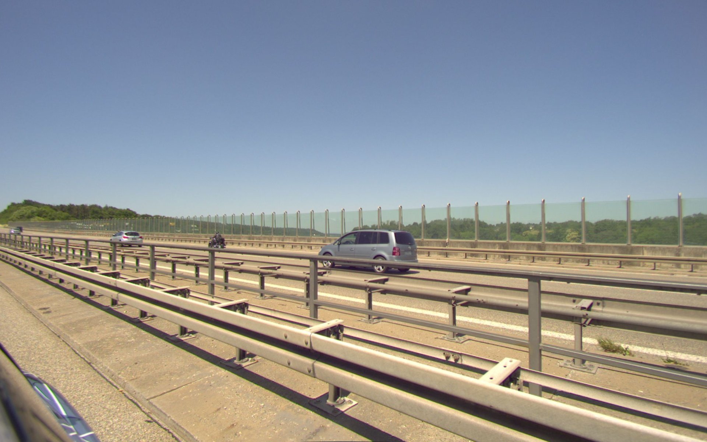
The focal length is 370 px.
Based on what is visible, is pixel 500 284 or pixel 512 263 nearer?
pixel 500 284

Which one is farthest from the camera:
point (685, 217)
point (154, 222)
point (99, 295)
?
point (154, 222)

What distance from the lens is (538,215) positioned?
21563mm

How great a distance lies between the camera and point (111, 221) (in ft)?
245

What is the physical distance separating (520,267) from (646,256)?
5832 millimetres

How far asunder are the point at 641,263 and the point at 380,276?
14623 mm

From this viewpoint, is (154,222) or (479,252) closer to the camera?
(479,252)

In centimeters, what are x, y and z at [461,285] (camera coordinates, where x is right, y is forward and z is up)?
(337, 1092, -189)

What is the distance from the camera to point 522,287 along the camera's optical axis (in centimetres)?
1067

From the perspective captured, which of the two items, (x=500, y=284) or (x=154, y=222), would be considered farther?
(x=154, y=222)

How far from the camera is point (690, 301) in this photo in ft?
28.2

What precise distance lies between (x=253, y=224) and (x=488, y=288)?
34.2 metres

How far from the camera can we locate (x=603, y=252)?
762 inches

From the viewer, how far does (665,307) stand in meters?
7.89

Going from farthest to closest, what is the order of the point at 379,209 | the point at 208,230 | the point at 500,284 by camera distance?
1. the point at 208,230
2. the point at 379,209
3. the point at 500,284

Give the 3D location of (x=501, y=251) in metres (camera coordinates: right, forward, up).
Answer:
(9.00, 21.53, -1.81)

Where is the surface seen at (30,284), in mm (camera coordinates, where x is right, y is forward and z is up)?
(-7931, 9167, -1571)

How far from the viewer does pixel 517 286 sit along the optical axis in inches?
428

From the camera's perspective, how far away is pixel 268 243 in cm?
3700

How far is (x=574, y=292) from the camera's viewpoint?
9862 mm

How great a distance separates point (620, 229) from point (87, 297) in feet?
73.9

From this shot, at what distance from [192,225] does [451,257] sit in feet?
151

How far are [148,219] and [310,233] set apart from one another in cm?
3997
